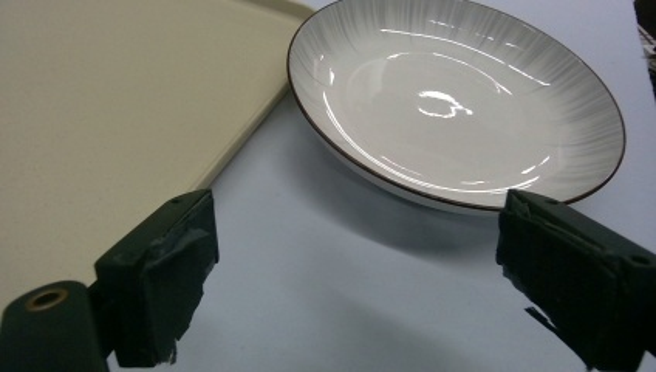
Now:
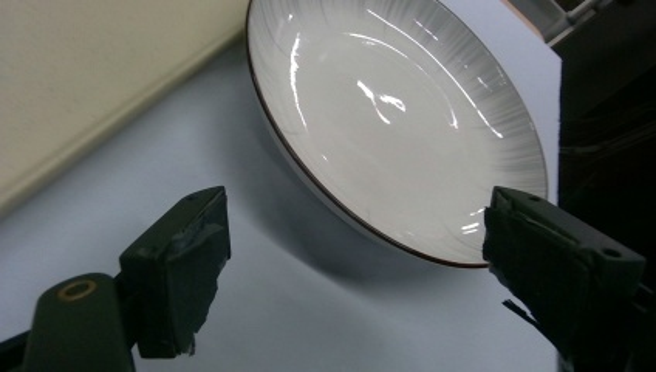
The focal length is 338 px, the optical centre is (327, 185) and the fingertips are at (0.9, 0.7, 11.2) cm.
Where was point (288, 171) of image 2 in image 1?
[351, 175]
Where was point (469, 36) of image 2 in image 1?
[494, 14]
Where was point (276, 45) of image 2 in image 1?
[315, 80]
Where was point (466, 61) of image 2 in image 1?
[499, 36]
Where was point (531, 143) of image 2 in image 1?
[594, 85]
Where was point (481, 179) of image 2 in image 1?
[547, 136]
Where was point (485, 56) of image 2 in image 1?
[516, 25]
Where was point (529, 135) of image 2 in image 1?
[590, 79]
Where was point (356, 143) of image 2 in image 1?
[406, 138]
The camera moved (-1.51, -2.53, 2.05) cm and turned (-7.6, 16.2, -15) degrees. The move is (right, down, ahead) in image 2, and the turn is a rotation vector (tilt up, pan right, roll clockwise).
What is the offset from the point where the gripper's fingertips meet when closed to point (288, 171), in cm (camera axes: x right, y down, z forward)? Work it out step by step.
Match in image 1: (351, 175)
Lens distortion: small
With the camera's turn undone = (351, 175) rotated by (7.6, -16.2, 15) degrees = (263, 123)
Parallax in y = 123 - 171 = -48 px
Pixels from centre = 123 - 185 = -62 px
Depth = (focal length · move down - pixels from centre · move ahead) / parallax = (338 · (-2.53) - (-62) · 2.05) / (-48) = (-855.14 - (-127.1)) / (-48) = -728.04 / (-48) = 15.2 cm
Right of the camera = (x - centre x) · depth / focal length = (288 - 327) · 15.2 / 338 = -1.8 cm
Down from the camera = (y - centre y) · depth / focal length = (171 - 185) · 15.2 / 338 = -0.6 cm
Offset = (right, down, depth) - fingertips = (-1.8, -0.6, 15.2) - (0.9, 0.7, 11.2) = (-2.7, -1.3, 4.0) cm
Between the fingers? no
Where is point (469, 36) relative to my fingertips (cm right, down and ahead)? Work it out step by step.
Match in image 1: (494, 14)
Lens distortion: small
With the camera's turn undone = (494, 14) rotated by (7.6, -16.2, 15) degrees = (436, 13)
Parallax in x = 436 - 469 = -33 px
Pixels from centre = 436 - 327 = 109 px
Depth = (focal length · move right - pixels from centre · move ahead) / parallax = (338 · (-1.51) - 109 · 2.05) / (-33) = (-510.38 - 223.45) / (-33) = -733.83 / (-33) = 22.2 cm
Right of the camera = (x - centre x) · depth / focal length = (469 - 327) · 22.2 / 338 = 9.3 cm
Down from the camera = (y - centre y) · depth / focal length = (36 - 185) · 22.2 / 338 = -9.8 cm
Offset = (right, down, depth) - fingertips = (9.3, -9.8, 22.2) - (0.9, 0.7, 11.2) = (8.4, -10.5, 11.0) cm
Between the fingers? no
